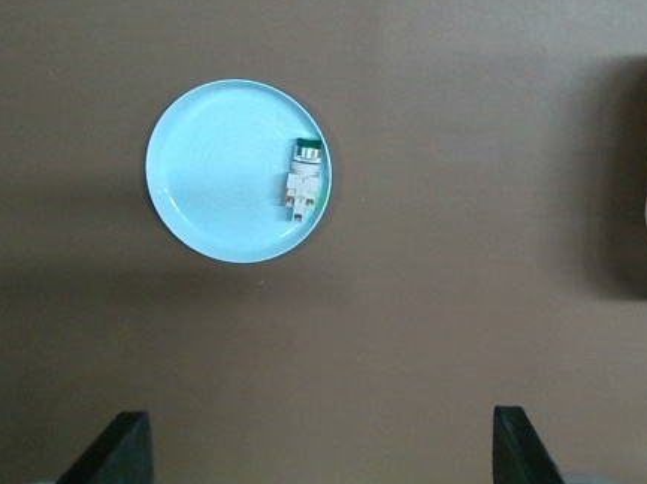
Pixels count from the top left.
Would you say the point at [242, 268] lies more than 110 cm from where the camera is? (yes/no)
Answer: No
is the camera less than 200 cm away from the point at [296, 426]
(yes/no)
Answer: Yes
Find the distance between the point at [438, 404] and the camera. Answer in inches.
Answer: 25.8 in
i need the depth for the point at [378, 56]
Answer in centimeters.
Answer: 55.5 cm
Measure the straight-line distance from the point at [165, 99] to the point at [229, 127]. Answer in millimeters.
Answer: 70 mm
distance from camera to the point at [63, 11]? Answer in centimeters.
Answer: 56.3 cm
